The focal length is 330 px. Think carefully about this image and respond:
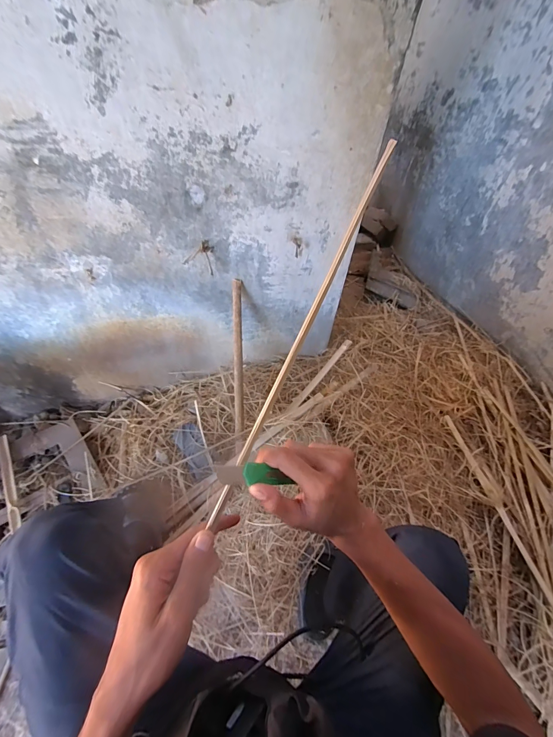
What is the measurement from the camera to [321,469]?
33.2cm

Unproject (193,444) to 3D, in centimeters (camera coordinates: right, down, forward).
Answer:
(-25.5, 23.1, 101.7)

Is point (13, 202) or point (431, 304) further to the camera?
point (431, 304)

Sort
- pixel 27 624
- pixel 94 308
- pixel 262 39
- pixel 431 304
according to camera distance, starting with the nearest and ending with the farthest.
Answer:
pixel 27 624 < pixel 262 39 < pixel 94 308 < pixel 431 304

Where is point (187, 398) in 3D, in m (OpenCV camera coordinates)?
(-0.311, 0.106, 1.163)

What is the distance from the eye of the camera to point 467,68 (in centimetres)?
127.6

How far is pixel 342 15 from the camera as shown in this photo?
568mm

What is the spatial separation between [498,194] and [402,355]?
2.238 feet

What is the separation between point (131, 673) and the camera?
0.26 metres

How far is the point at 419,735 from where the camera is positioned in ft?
1.35

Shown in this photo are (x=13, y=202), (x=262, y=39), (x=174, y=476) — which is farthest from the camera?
(x=174, y=476)

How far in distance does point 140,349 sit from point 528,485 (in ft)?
3.93

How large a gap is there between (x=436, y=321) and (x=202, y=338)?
3.346ft

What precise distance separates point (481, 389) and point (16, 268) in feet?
4.49

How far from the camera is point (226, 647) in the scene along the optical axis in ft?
2.47

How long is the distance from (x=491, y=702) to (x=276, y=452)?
321 millimetres

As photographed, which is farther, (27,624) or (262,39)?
(262,39)

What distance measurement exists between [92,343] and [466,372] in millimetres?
1233

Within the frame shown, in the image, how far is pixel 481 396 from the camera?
3.637ft

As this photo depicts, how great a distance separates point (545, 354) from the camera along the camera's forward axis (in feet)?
3.75

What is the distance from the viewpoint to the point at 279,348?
1.22 metres

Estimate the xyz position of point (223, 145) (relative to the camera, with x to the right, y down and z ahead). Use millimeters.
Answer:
(-107, -451, 672)
